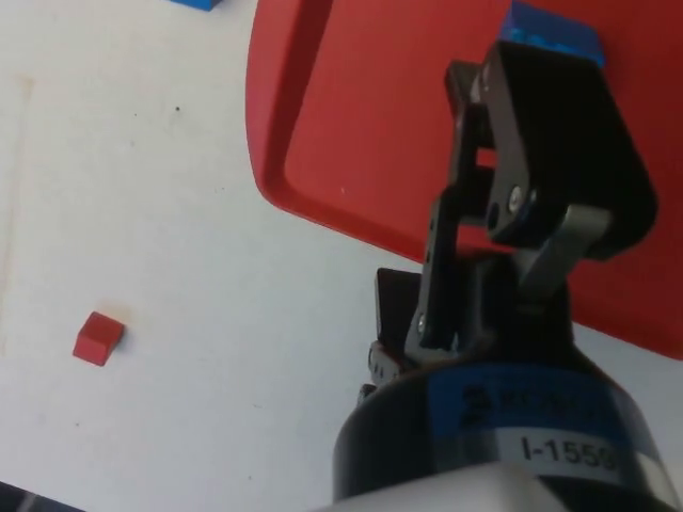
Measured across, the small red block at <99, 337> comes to 31 mm.
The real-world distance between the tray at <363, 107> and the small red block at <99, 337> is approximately 305 mm.
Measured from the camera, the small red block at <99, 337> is 551 mm away.
